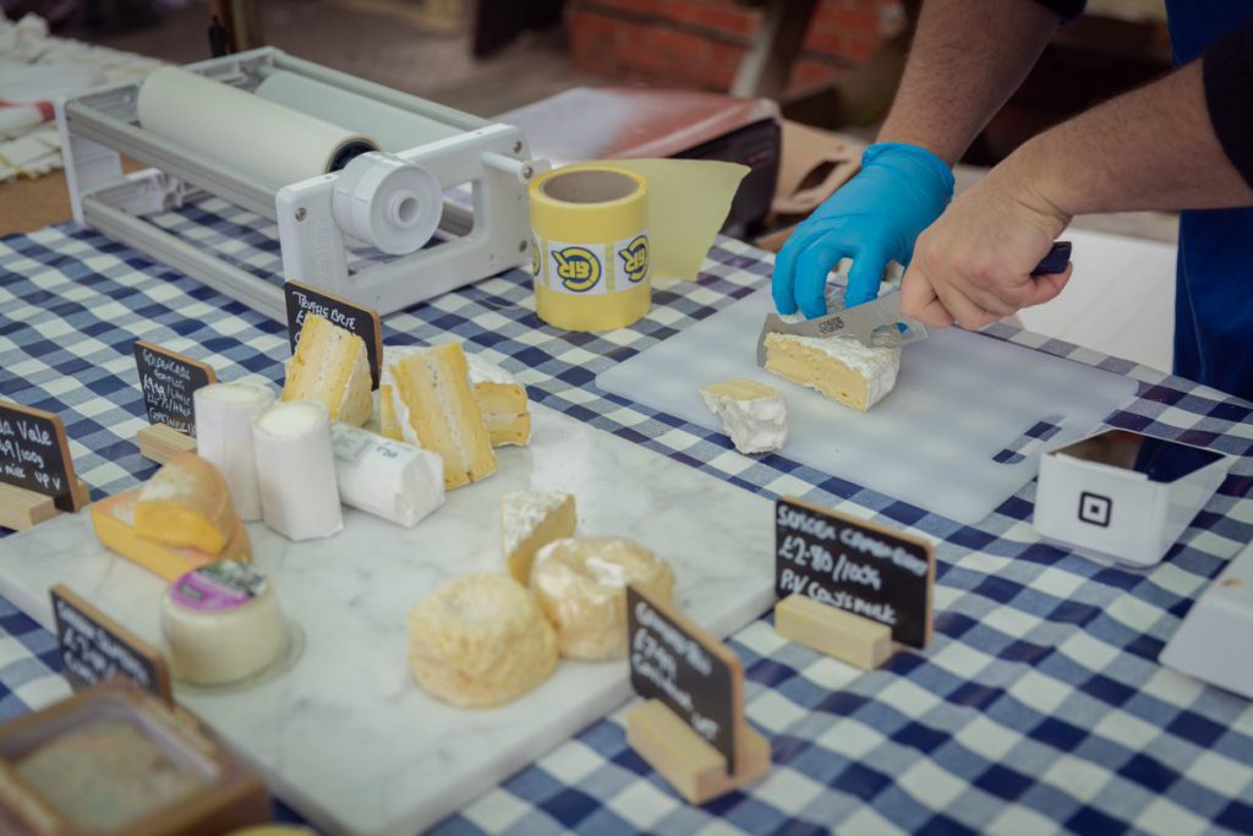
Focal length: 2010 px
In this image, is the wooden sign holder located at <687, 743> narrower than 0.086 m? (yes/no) Yes.
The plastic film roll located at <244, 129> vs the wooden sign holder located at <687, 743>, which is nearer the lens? wooden sign holder
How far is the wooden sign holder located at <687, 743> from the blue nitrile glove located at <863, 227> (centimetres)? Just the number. 55.2
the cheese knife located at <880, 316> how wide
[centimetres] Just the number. 3.4
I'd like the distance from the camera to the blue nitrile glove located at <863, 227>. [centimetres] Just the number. 156.4
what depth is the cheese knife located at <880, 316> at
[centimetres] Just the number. 147.6
